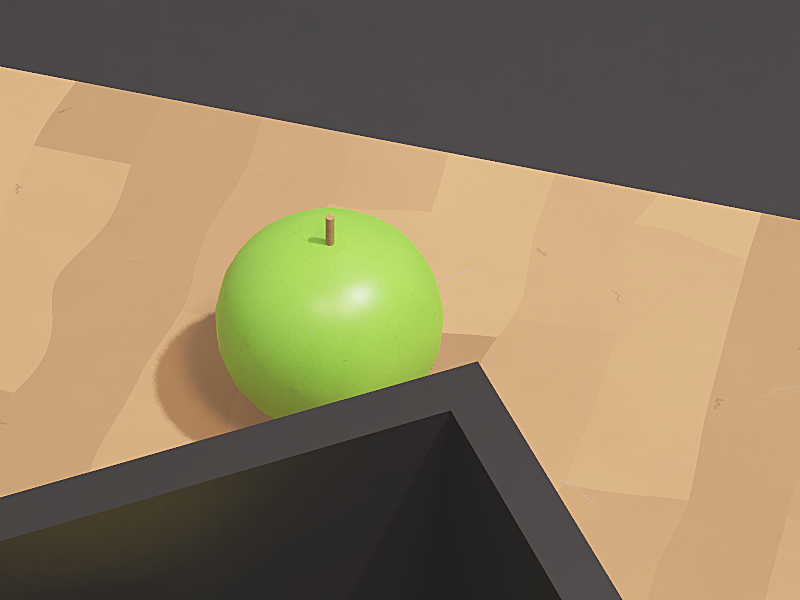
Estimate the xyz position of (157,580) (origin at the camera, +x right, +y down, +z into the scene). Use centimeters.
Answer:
(-5.7, 6.6, 59.7)

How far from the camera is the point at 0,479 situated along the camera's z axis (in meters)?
0.739

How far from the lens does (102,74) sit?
1.845 meters

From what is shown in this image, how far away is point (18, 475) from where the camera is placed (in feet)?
2.430

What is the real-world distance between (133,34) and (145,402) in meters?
1.146

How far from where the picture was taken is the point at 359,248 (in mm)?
724

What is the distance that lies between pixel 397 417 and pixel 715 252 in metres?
0.246

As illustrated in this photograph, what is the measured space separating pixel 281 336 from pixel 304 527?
11.9cm

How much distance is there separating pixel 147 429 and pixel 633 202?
0.184 meters

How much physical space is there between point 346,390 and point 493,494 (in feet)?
0.466

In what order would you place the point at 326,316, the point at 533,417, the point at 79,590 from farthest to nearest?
the point at 533,417
the point at 326,316
the point at 79,590

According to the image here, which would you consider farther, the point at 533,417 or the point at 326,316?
the point at 533,417

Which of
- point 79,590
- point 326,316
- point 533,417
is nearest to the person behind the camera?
point 79,590

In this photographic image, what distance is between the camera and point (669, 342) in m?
0.786

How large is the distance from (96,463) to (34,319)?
0.210ft

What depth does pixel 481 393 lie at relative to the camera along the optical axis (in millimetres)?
602

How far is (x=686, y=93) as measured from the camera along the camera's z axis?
72.65 inches

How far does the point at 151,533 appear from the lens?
585 mm

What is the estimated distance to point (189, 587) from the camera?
0.603 metres

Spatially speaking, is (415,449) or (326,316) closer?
(415,449)

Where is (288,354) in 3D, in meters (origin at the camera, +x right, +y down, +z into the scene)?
(-0.031, 0.015, 0.716)

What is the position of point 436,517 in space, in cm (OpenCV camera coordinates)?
(0.9, 5.3, 62.3)
